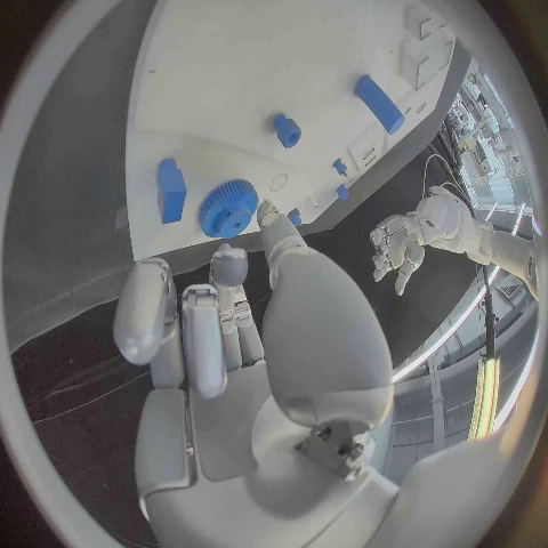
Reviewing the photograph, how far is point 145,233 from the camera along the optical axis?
0.102m

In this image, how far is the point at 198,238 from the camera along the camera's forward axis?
15.9cm

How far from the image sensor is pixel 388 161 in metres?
0.292

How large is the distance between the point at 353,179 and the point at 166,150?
1.130 feet

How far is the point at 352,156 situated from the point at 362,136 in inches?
1.59

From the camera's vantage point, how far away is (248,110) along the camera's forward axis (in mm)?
61

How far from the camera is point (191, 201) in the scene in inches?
4.32

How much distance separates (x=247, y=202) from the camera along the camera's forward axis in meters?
0.135

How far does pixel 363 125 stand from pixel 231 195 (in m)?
0.172

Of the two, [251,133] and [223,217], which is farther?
[223,217]

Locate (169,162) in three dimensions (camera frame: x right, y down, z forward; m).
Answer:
(-0.058, -0.052, 0.069)

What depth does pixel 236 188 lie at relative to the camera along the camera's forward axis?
0.119 m

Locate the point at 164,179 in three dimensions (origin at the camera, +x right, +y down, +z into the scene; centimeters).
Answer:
(-5.4, -3.9, 6.3)

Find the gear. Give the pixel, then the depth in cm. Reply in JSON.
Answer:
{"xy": [227, 211], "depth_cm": 12.3}

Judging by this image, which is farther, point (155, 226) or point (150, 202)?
point (155, 226)

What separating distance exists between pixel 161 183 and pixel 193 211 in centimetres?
6.0

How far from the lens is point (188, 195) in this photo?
0.103 metres

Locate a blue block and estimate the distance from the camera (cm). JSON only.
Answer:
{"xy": [171, 188], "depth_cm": 6.4}

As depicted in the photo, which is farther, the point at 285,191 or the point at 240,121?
the point at 285,191
